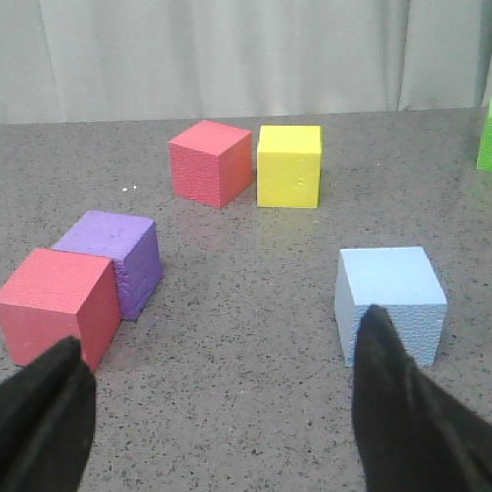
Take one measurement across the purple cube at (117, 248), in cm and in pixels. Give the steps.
True size ~ 8.0 cm
Endpoints: (84, 215), (155, 286)
Apparent size = sqrt((155 - 84)**2 + (286 - 215)**2) = 100 px
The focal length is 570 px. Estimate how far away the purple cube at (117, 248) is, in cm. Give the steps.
Depth = focal length * true size / apparent size = 570 * 8.0 / 100 = 45.6 cm
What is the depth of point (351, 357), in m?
0.397
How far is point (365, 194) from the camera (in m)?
0.587
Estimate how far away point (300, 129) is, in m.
0.572
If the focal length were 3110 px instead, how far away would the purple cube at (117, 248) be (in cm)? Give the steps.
Depth = focal length * true size / apparent size = 3110 * 8.0 / 100 = 248.8 cm
